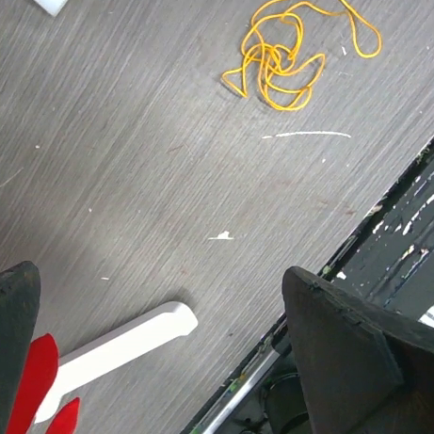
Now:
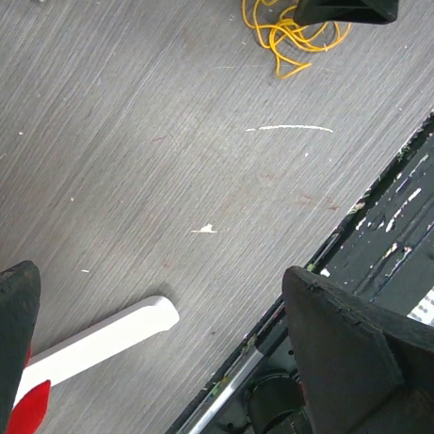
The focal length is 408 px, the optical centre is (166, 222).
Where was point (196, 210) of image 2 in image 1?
[213, 217]
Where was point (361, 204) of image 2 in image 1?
[379, 207]
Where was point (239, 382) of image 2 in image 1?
[256, 380]
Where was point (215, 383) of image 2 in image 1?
[232, 380]
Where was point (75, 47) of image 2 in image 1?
[89, 59]
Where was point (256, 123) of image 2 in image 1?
[273, 130]
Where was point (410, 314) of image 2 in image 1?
[426, 314]
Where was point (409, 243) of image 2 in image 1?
[426, 245]
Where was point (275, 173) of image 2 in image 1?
[292, 180]
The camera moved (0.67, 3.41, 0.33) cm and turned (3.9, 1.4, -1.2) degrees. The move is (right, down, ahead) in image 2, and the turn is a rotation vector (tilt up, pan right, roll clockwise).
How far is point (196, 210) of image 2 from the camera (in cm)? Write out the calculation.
Same point in image 1: (213, 217)
Lens distortion: small
With the camera's turn undone = (213, 217) rotated by (-3.9, -1.4, 1.2) degrees = (203, 246)
Parallax in y = 246 - 210 = 36 px
Pixels from centre = 246 - 222 = 24 px
Depth = (focal length × move down - pixels from centre × move ahead) / parallax = (408 × 3.41 - 24 × 0.33) / 36 = (1391.28 - 7.92) / 36 = 1383.36 / 36 = 38.4 cm
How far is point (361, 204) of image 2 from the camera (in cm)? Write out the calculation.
Same point in image 1: (379, 207)
Lens distortion: small
With the camera's turn undone = (379, 207) rotated by (-3.9, -1.4, 1.2) degrees = (366, 239)
Parallax in y = 239 - 204 = 35 px
Pixels from centre = 239 - 222 = 17 px
Depth = (focal length × move down - pixels from centre × move ahead) / parallax = (408 × 3.41 - 17 × 0.33) / 35 = (1391.28 - 5.61) / 35 = 1385.67 / 35 = 39.6 cm
